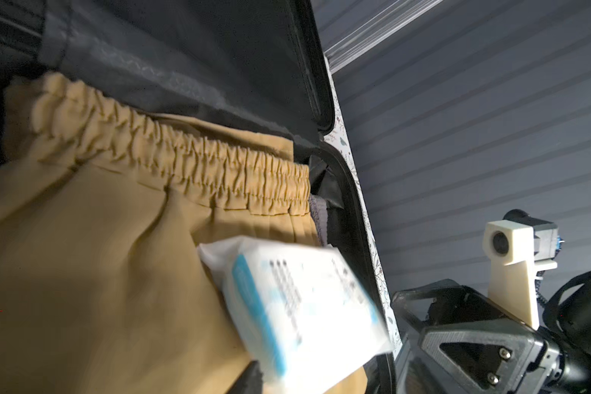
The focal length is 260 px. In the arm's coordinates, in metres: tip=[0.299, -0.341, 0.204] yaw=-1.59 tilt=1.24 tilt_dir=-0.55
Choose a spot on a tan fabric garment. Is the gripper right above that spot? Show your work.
Tan fabric garment: pixel (110, 355)
Spot straight below the gripper: (213, 376)
Gap right in the picture ≈ -0.046 m
Gap up in the picture ≈ 0.006 m
Picture right, in the arm's axes = (cos(yaw), sin(yaw)) = (cos(-1.59), sin(-1.59)) = (-0.019, -1.000)
Picture up, in the arm's axes = (-sin(yaw), cos(yaw)) = (1.000, -0.019)
Move = gap right × picture right + gap up × picture up = -0.046 × (-0.019, -1.000) + 0.006 × (1.000, -0.019) = (0.007, 0.046) m
New position = tip + move = (0.299, -0.341) + (0.007, 0.046) = (0.306, -0.295) m
Length of the move = √(0.007² + 0.046²) = 0.047 m
Lined up (within 0.02 m)? 0.047 ≥ 0.02, so no
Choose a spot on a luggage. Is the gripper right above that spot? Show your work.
Luggage: pixel (226, 63)
Spot straight below the gripper: (213, 376)
Gap right in the picture ≈ -0.029 m (measured in the arm's xy plane; from this camera angle, the point appears right of the landing spot)
Gap up in the picture ≈ 0.222 m
Picture right, in the arm's axes = (cos(yaw), sin(yaw)) = (cos(-1.59), sin(-1.59)) = (-0.019, -1.000)
Picture up, in the arm's axes = (-sin(yaw), cos(yaw)) = (1.000, -0.019)
Move = gap right × picture right + gap up × picture up = -0.029 × (-0.019, -1.000) + 0.222 × (1.000, -0.019) = (0.223, 0.025) m
New position = tip + move = (0.299, -0.341) + (0.223, 0.025) = (0.522, -0.316) m
Length of the move = √(0.223² + 0.025²) = 0.224 m
Lined up (within 0.02 m)? 0.224 ≥ 0.02, so no
